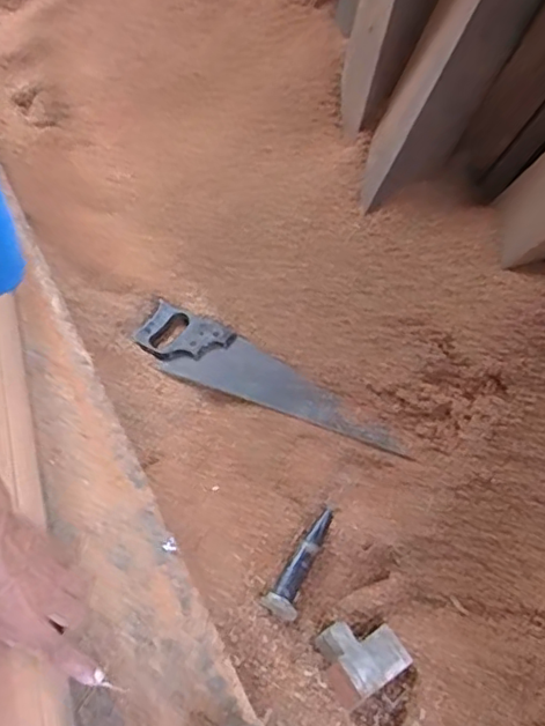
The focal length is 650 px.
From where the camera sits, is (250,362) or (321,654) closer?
(321,654)

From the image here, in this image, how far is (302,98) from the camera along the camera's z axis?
3.435 ft

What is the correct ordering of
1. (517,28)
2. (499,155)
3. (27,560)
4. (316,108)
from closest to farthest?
(27,560)
(517,28)
(499,155)
(316,108)

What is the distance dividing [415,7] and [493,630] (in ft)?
2.63

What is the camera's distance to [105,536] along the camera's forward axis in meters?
0.64

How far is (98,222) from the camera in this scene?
109.2 centimetres

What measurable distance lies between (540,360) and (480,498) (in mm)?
192

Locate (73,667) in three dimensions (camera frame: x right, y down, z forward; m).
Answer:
(-0.157, 0.241, 0.503)

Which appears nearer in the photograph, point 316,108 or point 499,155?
point 499,155

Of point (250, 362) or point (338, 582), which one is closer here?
point (338, 582)

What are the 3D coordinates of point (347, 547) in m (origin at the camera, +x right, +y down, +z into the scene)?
(0.100, 0.246, 0.858)

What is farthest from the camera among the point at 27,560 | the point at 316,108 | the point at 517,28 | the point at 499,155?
the point at 316,108

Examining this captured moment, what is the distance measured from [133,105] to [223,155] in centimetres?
26.2

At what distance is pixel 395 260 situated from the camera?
2.989 ft

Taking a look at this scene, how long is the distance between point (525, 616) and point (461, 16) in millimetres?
724

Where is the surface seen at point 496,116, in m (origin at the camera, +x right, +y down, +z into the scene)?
(0.300, -0.330, 0.883)

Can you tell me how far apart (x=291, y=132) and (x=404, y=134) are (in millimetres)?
222

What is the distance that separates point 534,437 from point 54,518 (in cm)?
57.0

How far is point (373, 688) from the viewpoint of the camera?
2.485ft

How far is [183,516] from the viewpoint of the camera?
33.46 inches

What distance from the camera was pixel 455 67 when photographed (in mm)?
876

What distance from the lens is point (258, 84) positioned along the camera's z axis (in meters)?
1.09

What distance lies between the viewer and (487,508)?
2.725 feet
